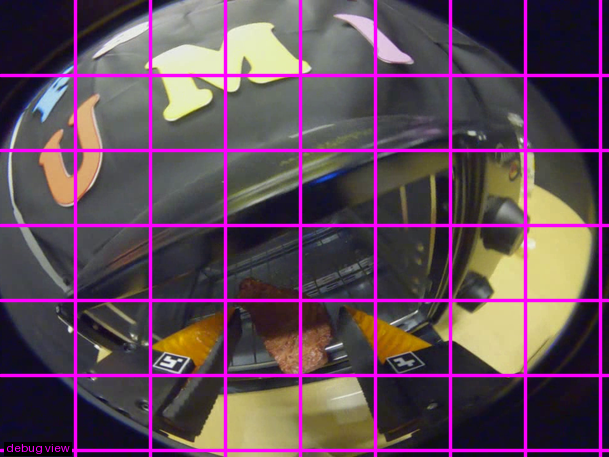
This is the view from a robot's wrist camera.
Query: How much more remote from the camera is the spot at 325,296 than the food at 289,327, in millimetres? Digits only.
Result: 57
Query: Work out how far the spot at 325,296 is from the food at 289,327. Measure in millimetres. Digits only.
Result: 67
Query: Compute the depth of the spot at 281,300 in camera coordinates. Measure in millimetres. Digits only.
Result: 173
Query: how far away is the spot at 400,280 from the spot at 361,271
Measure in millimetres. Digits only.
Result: 51
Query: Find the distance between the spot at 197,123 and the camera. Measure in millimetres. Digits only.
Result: 337
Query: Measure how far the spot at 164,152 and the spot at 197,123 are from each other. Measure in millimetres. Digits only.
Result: 103
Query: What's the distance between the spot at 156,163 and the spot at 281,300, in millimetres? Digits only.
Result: 422
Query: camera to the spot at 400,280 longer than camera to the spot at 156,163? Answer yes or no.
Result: No.
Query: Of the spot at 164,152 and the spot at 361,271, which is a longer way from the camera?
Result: spot at 164,152
